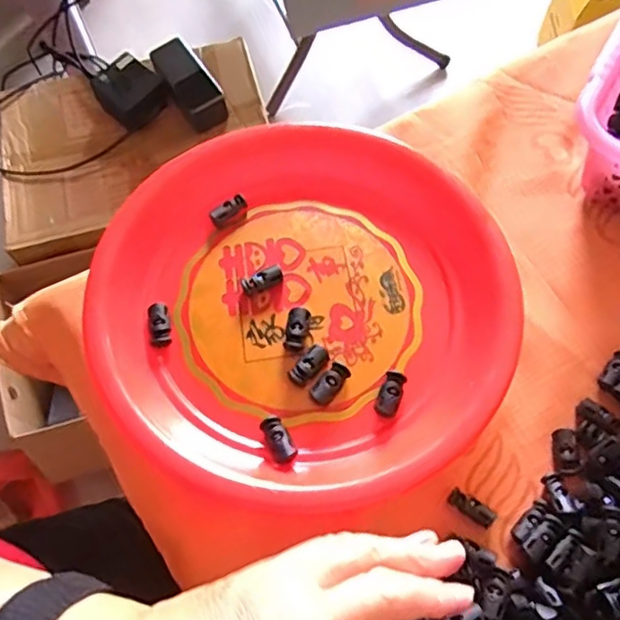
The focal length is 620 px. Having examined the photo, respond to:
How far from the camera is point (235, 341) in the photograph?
1.267 ft

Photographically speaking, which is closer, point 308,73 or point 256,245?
point 256,245

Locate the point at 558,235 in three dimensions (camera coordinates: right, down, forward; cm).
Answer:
(17.5, -5.2, 44.1)

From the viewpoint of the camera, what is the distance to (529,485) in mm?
366

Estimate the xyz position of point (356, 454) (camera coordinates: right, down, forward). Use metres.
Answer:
(0.027, 0.083, 0.354)

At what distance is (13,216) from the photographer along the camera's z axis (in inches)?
32.91

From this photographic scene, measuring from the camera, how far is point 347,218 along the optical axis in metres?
0.43

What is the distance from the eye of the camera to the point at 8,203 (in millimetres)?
840

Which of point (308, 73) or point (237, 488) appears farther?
point (308, 73)

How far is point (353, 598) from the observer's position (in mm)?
251

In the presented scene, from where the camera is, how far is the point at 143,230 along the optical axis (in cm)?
41.1

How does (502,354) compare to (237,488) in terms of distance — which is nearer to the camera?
(237,488)

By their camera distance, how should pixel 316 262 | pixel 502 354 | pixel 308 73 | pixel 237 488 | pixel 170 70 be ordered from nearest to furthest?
pixel 237 488, pixel 502 354, pixel 316 262, pixel 170 70, pixel 308 73

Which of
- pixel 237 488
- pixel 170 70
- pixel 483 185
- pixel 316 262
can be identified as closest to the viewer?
pixel 237 488

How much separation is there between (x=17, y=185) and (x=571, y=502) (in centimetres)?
78.6

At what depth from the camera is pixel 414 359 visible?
38.2cm

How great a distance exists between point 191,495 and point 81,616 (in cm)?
8.8

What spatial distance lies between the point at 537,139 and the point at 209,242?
0.850 ft

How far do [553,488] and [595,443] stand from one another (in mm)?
39

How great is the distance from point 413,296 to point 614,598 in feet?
0.65

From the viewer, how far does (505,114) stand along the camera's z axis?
48.6cm

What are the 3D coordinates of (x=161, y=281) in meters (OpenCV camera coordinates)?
(-0.098, -0.019, 0.404)

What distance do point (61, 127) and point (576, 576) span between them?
2.763 ft
